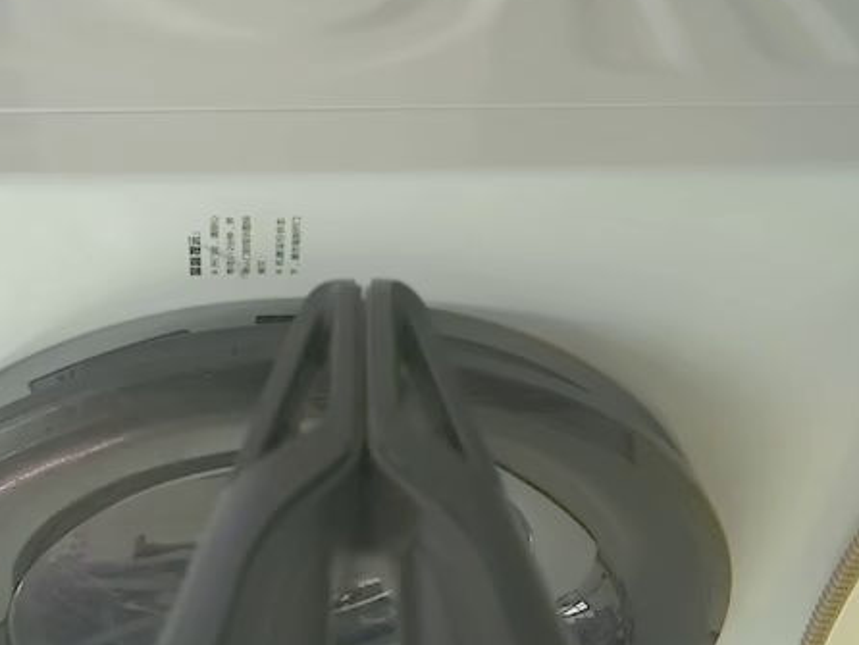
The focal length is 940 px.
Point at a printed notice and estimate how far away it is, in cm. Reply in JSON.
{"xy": [249, 245], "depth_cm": 40.0}
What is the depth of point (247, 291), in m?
0.413
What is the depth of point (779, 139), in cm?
42.2
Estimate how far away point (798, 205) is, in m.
0.414
